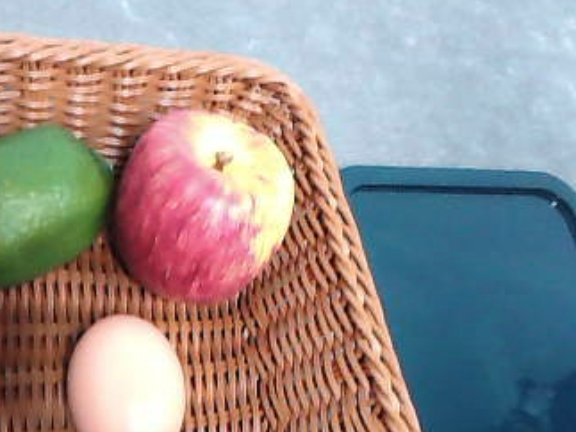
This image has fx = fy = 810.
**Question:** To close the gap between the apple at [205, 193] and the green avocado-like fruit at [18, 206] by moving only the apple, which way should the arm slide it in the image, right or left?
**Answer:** Left

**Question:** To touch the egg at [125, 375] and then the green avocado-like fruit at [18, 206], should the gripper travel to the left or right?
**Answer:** Left

